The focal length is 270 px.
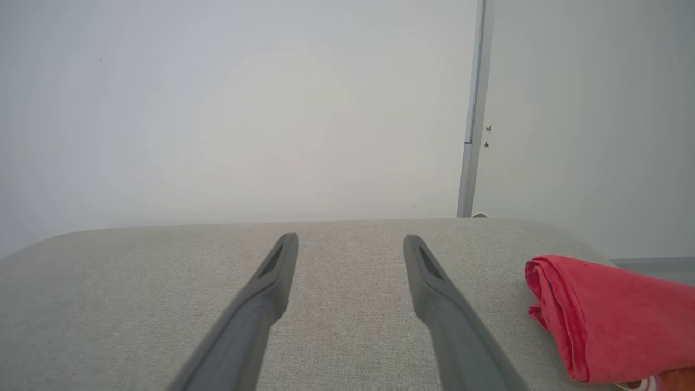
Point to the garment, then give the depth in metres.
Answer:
(613, 315), 0.212 metres

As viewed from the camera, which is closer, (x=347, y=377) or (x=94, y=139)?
(x=347, y=377)

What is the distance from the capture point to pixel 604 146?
0.641 meters

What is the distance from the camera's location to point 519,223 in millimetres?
454

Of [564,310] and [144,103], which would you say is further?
[144,103]

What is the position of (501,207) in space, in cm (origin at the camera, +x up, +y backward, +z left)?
(-3.1, -71.9, -41.8)

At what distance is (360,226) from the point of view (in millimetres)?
461

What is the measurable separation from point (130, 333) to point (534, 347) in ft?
1.311

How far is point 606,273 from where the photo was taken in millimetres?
240

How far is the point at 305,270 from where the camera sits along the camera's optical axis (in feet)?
1.148

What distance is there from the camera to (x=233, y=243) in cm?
43.2

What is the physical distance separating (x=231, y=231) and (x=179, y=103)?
32.3 centimetres

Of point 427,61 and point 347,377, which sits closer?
point 347,377

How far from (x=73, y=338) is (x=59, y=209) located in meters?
0.654

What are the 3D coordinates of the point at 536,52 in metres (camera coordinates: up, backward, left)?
(0.316, -0.577, -0.420)

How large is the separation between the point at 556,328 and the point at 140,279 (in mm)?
480

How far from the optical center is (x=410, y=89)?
0.549 m

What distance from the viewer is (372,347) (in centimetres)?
24.4
